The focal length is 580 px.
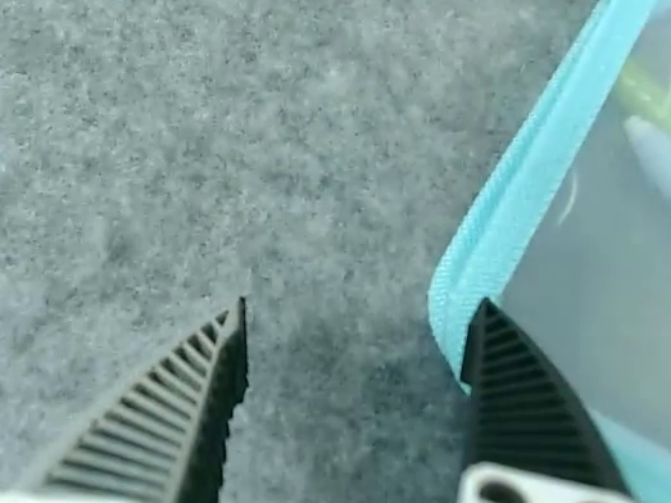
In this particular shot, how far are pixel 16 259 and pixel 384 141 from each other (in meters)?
0.110

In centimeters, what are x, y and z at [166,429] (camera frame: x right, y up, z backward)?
(-2.6, -2.7, -8.9)

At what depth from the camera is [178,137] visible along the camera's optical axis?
0.168 metres

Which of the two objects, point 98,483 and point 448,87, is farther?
point 448,87

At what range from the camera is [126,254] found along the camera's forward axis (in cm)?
16.0

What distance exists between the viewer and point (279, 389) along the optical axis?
0.523 ft

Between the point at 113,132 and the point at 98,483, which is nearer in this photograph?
the point at 98,483

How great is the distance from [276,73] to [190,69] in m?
0.026

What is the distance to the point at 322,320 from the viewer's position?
0.163 m

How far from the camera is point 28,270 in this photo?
0.157 m

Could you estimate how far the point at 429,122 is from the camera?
0.582ft

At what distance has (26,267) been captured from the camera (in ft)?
0.514

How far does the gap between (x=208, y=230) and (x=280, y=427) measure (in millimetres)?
58

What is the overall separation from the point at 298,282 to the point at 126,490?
9.1 cm

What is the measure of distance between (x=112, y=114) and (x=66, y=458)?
11.2 centimetres

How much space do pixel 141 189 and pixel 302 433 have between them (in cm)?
8.1

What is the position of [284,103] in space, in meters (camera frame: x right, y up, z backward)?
(-0.015, 0.045, -0.173)

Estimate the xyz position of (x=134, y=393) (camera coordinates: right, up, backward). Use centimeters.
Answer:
(-3.3, -2.3, -9.6)

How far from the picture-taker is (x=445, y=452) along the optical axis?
162 millimetres

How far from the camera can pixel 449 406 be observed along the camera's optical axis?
0.163 metres
